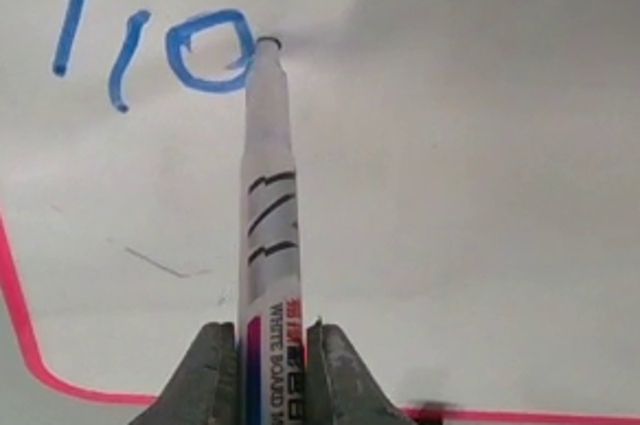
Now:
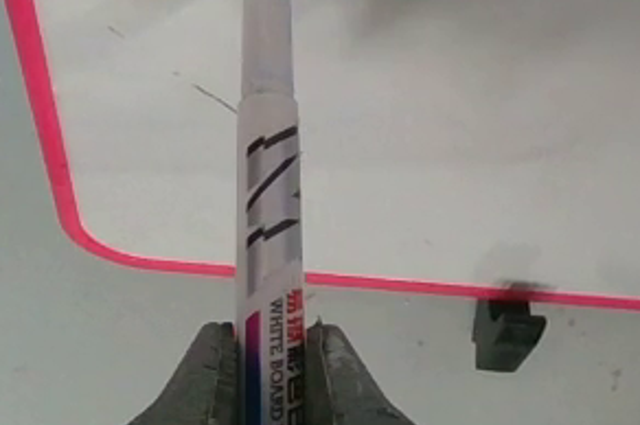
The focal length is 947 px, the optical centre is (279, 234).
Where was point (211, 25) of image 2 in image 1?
[135, 204]
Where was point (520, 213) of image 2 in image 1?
[416, 342]
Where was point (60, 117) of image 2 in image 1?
[19, 277]
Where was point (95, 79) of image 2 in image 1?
[46, 246]
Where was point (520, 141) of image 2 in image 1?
[402, 282]
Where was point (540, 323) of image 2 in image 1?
out of view
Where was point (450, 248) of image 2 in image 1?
hidden
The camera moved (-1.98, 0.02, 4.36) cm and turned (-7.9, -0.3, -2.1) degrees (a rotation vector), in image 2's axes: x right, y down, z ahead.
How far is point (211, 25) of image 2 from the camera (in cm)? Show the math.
Match in image 1: (135, 204)
Lens distortion: small
Corrected for the turn = (135, 204) rotated by (7.9, 0.3, 2.1) degrees = (142, 67)
Disparity in x = 142 - 211 = -69 px
Pixels from centre = 142 - 279 = -137 px
Depth = (focal length * move right - pixels from centre * move ahead) / disparity = (947 * (-1.98) - (-137) * 4.36) / (-69) = (-1875.06 - (-597.32)) / (-69) = -1277.74 / (-69) = 18.5 cm
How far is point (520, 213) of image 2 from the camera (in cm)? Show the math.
Match in image 1: (416, 342)
Lens distortion: small
Corrected for the turn = (416, 342) rotated by (7.9, 0.3, 2.1) degrees = (419, 216)
Disparity in x = 419 - 520 = -101 px
Pixels from centre = 419 - 279 = 140 px
Depth = (focal length * move right - pixels from centre * move ahead) / disparity = (947 * (-1.98) - 140 * 4.36) / (-101) = (-1875.06 - 610.4) / (-101) = -2485.46 / (-101) = 24.6 cm
